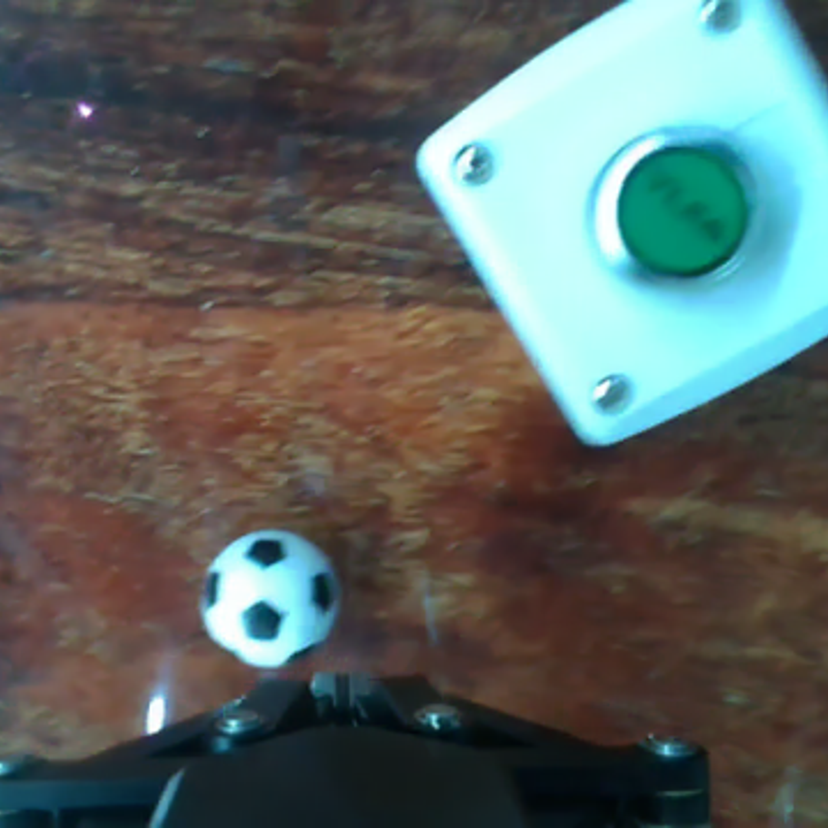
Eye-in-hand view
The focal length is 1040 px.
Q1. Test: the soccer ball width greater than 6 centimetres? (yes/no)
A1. No

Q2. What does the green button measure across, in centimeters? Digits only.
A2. 2.2

